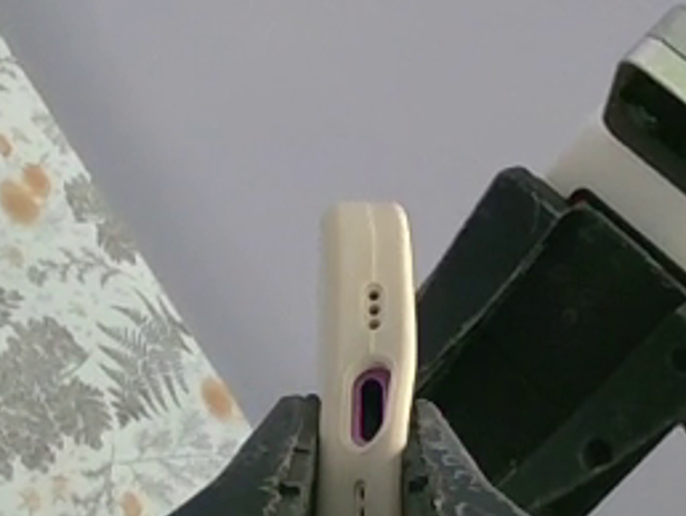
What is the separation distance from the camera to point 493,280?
28.1 cm

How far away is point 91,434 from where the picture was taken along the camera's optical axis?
0.749 m

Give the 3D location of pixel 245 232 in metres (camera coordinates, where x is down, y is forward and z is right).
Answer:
(-0.023, 0.955, -0.088)

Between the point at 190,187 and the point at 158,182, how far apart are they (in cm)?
3.2

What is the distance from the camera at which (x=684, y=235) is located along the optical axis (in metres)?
0.274

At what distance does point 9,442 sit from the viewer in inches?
26.74

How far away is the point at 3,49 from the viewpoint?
35.32 inches

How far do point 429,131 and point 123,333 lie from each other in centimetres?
30.4

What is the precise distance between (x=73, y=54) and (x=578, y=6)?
17.91 inches

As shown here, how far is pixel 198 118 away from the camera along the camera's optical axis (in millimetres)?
940

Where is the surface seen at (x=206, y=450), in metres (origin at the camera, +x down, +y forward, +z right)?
(0.159, 0.856, -0.113)

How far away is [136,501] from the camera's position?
0.757 metres

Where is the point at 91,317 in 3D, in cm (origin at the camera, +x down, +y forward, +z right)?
(4.7, 81.6, -19.6)

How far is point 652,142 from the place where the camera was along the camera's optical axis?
0.889 ft

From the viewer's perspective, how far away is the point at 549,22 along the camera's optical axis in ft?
2.726
